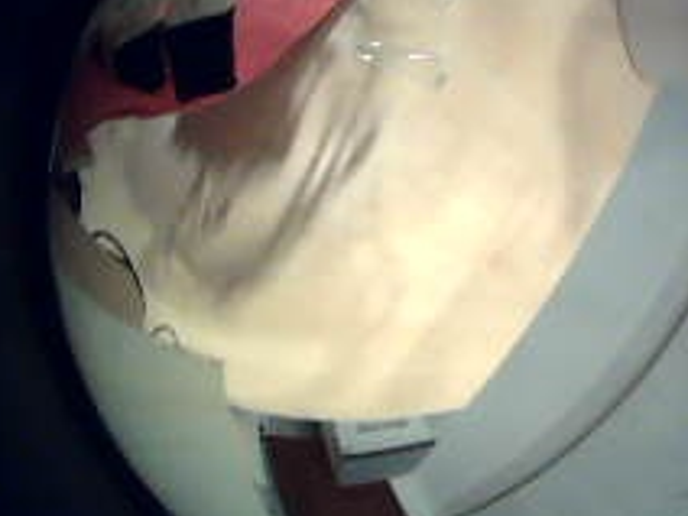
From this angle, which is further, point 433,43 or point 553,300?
point 553,300

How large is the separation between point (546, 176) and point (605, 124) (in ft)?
0.339

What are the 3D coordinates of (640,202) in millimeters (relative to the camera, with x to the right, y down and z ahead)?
(751, -109, 294)

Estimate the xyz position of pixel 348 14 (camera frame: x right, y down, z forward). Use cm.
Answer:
(-1.6, -12.4, 10.0)

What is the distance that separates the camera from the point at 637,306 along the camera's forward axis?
0.309 m

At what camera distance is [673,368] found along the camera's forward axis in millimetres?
196

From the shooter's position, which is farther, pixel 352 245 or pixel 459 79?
pixel 352 245

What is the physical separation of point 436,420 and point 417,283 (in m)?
1.178

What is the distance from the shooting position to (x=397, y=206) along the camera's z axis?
0.525 feet

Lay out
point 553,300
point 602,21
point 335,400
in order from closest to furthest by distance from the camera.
point 602,21 → point 335,400 → point 553,300

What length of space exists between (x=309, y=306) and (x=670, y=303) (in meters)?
0.750

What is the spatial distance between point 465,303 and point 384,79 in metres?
0.201

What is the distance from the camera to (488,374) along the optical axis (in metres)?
0.305

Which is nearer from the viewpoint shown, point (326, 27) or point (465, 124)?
point (326, 27)

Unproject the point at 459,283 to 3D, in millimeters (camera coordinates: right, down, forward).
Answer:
(97, 26, 202)

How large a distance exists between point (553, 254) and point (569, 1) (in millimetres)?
263

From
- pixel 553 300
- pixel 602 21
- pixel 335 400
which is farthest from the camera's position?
pixel 553 300

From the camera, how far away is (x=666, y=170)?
0.206 m

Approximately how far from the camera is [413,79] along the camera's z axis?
0.384 feet

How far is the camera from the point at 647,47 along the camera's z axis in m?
0.039

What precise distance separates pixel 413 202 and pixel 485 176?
0.191ft

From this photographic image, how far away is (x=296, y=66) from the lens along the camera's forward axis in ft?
0.381

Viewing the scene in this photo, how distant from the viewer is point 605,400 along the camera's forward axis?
1.207 feet
